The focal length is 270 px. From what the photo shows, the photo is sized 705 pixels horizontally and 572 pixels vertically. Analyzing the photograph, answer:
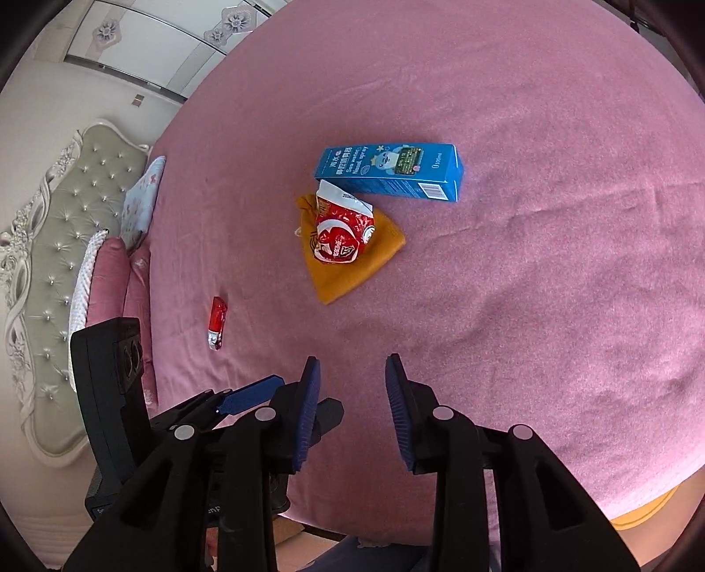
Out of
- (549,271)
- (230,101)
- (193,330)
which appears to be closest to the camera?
(549,271)

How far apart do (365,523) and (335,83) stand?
68.8 centimetres

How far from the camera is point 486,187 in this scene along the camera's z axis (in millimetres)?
233

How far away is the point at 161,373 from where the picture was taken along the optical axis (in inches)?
26.87

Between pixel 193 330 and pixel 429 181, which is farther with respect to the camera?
pixel 193 330

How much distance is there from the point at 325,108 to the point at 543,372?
481mm

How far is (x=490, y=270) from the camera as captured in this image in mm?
227

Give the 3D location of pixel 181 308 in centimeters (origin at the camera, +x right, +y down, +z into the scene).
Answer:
(-44.5, 3.1, 60.3)

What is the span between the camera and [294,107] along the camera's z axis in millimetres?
427

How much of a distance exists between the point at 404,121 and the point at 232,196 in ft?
1.245

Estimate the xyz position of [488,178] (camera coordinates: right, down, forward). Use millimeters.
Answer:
(140, -121, 232)

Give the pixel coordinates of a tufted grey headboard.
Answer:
[57,247]

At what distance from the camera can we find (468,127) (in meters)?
0.244

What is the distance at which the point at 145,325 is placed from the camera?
75.4 centimetres

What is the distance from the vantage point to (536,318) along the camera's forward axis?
19.7 cm

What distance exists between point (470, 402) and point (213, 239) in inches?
22.05

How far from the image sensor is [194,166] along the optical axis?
694 millimetres

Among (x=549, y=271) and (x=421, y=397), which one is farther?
(x=549, y=271)
